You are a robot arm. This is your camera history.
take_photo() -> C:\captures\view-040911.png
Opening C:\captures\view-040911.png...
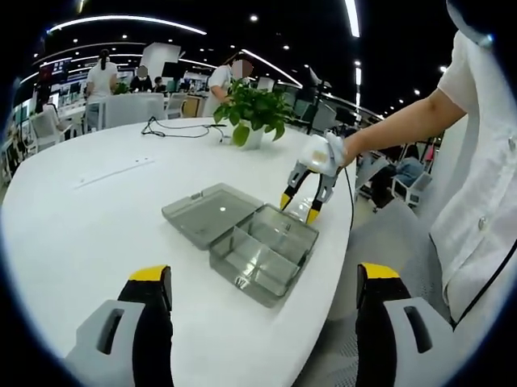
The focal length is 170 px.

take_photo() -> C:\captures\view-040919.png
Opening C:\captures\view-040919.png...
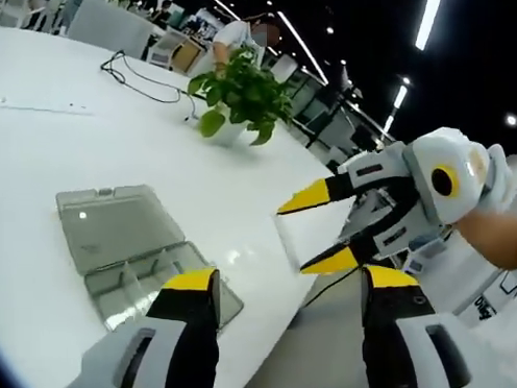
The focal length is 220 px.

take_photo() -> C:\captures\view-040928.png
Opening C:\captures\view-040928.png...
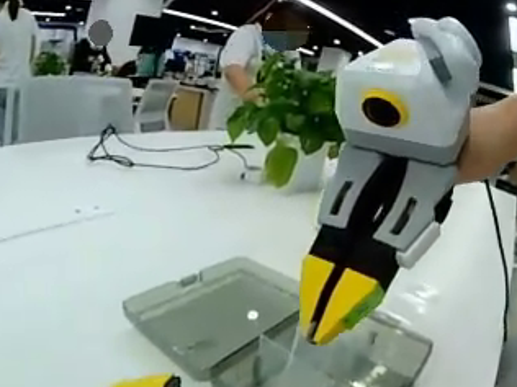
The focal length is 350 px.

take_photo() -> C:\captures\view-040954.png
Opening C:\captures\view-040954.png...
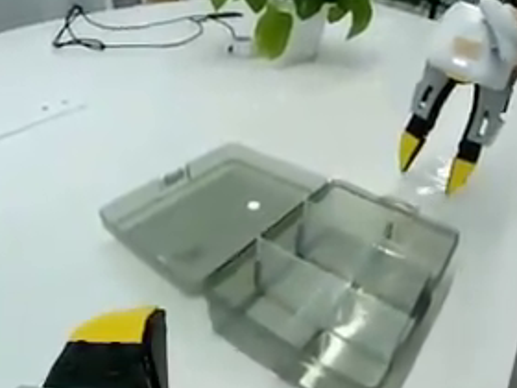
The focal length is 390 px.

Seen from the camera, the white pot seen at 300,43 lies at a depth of 706 mm.
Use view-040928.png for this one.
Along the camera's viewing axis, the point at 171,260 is 425 mm out.
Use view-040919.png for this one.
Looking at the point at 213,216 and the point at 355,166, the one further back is the point at 213,216.
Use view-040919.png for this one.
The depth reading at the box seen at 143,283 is 233 mm.
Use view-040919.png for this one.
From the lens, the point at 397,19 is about 1935 mm away.
